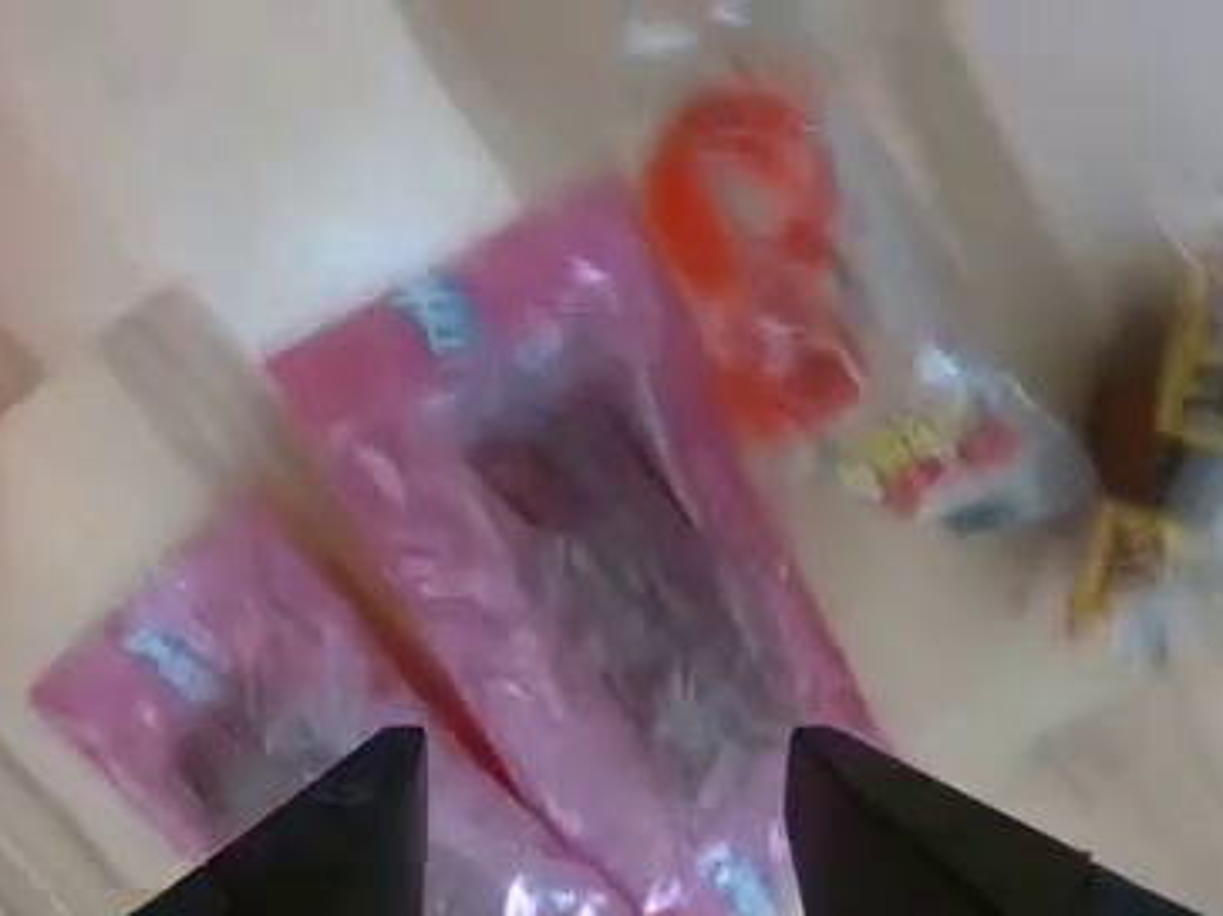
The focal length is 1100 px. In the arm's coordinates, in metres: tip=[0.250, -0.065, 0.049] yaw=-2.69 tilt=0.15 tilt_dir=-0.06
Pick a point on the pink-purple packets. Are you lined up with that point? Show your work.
Pink-purple packets: at (571, 675)
Where the gripper would land: (656, 616)
Gap right in the picture ≈ -0.012 m
Gap up in the picture ≈ -0.010 m
Picture right, in the arm's axes = (cos(yaw), sin(yaw)) = (cos(-2.69), sin(-2.69)) = (-0.900, -0.436)
Picture up, in the arm's axes = (-sin(yaw), cos(yaw)) = (0.436, -0.900)
Move = gap right × picture right + gap up × picture up = -0.012 × (-0.900, -0.436) + (-0.010) × (0.436, -0.900) = (0.006, 0.014) m
Goal = tip + move = (0.250, -0.065) + (0.006, 0.014) = (0.256, -0.051) m
Length of the move = √(0.006² + 0.014²) = 0.015 m
Lined up (within 0.02 m)? 0.015 < 0.02, so yes
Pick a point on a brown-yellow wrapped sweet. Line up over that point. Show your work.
Brown-yellow wrapped sweet: at (1194, 402)
Where the gripper would land: (656, 616)
Gap right in the picture ≈ 0.071 m
Gap up in the picture ≈ 0.034 m
Picture right, in the arm's axes = (cos(yaw), sin(yaw)) = (cos(-2.69), sin(-2.69)) = (-0.900, -0.436)
Picture up, in the arm's axes = (-sin(yaw), cos(yaw)) = (0.436, -0.900)
Move = gap right × picture right + gap up × picture up = 0.071 × (-0.900, -0.436) + 0.034 × (0.436, -0.900) = (-0.049, -0.062) m
Goal = tip + move = (0.250, -0.065) + (-0.049, -0.062) = (0.201, -0.127) m
Length of the move = √((-0.049)² + (-0.062)²) = 0.079 m
Lined up before the move (within 0.02 m)? 0.079 ≥ 0.02, so no
